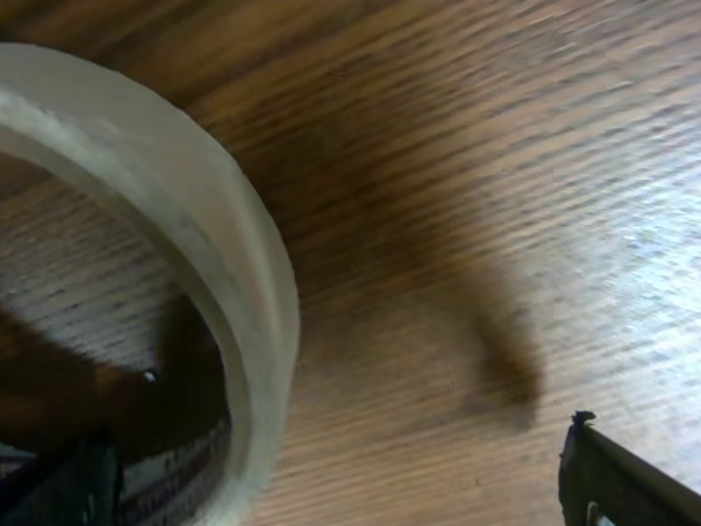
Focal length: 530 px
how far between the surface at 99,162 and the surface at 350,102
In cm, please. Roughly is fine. 4
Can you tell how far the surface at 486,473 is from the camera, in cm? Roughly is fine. 11
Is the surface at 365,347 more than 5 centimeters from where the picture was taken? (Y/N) Y.
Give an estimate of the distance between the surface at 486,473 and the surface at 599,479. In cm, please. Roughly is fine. 3
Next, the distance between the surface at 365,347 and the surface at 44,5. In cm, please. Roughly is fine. 8
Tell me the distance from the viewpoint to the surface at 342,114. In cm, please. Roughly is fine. 8
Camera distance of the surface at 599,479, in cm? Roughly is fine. 8
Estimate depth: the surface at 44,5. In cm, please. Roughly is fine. 7
